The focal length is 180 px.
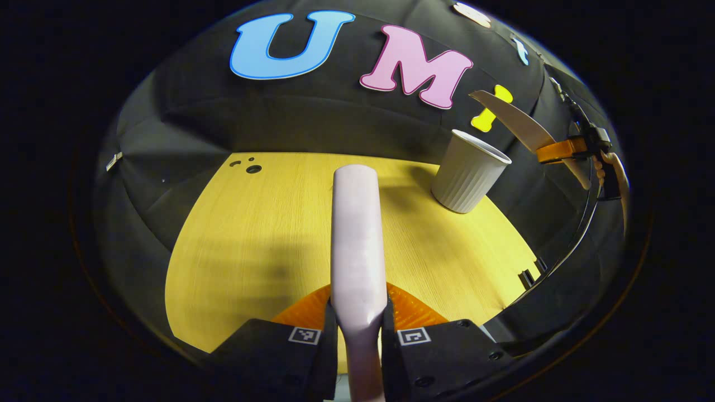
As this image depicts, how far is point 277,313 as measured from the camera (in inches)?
8.49

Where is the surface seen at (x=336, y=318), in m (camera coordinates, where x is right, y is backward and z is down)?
(-0.013, -0.090, 0.081)

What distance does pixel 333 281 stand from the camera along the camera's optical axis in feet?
0.340

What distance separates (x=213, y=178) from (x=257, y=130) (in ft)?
0.792

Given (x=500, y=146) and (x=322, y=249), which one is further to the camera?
(x=500, y=146)

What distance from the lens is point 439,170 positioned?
1.791 feet

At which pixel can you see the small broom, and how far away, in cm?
(356, 234), 11.7 cm

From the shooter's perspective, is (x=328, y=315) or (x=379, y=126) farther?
(x=379, y=126)

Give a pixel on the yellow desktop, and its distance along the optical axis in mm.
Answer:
(251,234), 328 mm

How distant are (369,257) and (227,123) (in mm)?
666

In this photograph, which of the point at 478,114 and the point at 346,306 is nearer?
the point at 346,306

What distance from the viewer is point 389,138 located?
621mm

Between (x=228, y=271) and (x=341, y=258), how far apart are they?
0.940 ft

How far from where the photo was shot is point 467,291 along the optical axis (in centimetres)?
29.7

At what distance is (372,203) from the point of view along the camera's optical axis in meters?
0.131

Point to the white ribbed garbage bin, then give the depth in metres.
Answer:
(468,174), 0.430 metres

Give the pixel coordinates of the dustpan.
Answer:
(523, 125)

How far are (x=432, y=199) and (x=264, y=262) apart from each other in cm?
51.6

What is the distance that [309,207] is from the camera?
0.427 m

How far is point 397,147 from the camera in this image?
26.01 inches

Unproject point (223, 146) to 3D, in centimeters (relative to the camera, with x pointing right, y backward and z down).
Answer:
(-51.8, -51.2, -25.3)
